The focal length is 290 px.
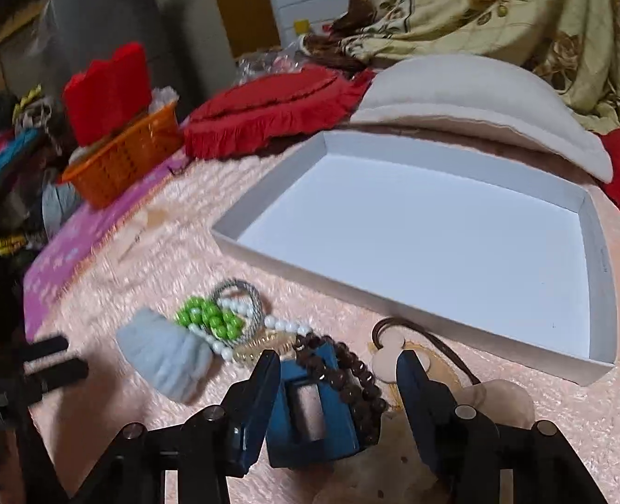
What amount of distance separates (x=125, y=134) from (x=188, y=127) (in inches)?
5.58

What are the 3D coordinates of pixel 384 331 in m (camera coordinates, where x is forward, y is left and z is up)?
(0.174, -0.048, -0.051)

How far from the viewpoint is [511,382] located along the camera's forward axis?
0.129m

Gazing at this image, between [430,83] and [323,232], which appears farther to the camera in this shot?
[430,83]

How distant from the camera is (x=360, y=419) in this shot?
118mm

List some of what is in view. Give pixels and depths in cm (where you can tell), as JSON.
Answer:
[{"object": "cream pillow", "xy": [480, 94], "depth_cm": 28.1}, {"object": "dark cord", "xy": [436, 340]}, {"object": "grey ring", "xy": [239, 284]}, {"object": "red cushion", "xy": [275, 113], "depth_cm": 38.3}, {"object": "orange basket", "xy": [122, 160], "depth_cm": 49.2}, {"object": "blue clip", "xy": [310, 422], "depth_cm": 14.4}]

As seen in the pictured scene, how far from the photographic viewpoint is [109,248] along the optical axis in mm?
362

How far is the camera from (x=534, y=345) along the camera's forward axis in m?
0.115

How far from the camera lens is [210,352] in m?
0.180

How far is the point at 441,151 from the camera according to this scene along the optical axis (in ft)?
0.925

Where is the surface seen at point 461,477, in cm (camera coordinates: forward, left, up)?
(4.2, -3.3, -5.0)

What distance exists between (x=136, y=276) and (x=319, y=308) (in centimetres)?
22.6

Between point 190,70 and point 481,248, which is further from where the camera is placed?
point 190,70

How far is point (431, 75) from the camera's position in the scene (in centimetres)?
32.8

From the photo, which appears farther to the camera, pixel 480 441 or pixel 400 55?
pixel 400 55

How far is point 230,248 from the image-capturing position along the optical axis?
24.7 cm

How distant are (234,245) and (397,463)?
0.653 feet

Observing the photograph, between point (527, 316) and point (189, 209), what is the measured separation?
39.2 centimetres
